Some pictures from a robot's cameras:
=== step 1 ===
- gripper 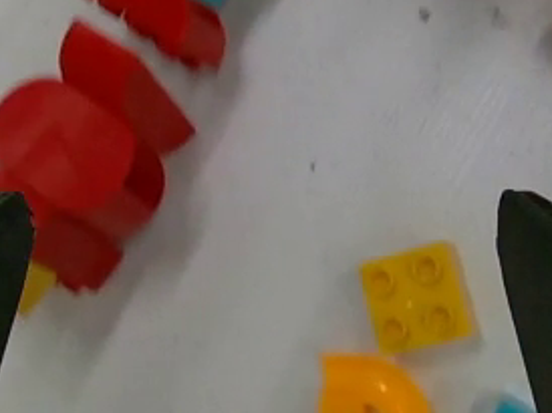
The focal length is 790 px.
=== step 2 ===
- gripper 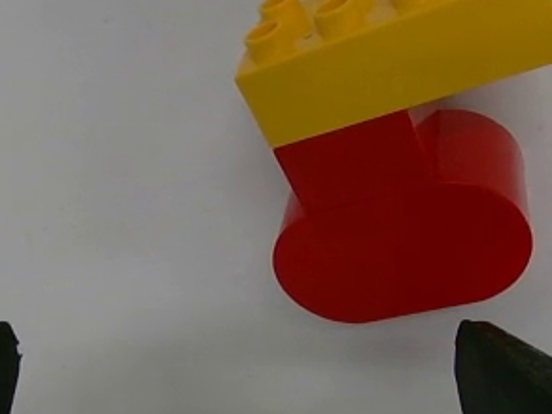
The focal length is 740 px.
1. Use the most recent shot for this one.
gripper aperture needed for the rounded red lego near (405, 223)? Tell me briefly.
About 5.7 cm across.
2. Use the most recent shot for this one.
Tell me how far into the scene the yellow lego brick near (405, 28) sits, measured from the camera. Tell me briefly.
Maybe 14.1 cm.
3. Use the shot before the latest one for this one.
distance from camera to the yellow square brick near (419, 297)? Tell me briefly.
Looks like 25.6 cm.
